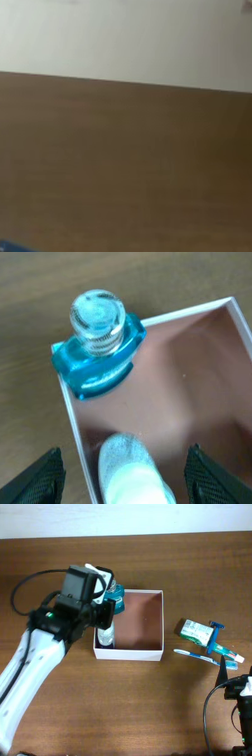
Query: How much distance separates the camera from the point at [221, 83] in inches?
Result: approximately 27.3 in
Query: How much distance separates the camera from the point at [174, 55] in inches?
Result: approximately 25.6 in
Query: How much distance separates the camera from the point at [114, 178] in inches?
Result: approximately 16.7 in
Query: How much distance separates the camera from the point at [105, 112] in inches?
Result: approximately 21.6 in
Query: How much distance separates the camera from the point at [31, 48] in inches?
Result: approximately 23.3 in
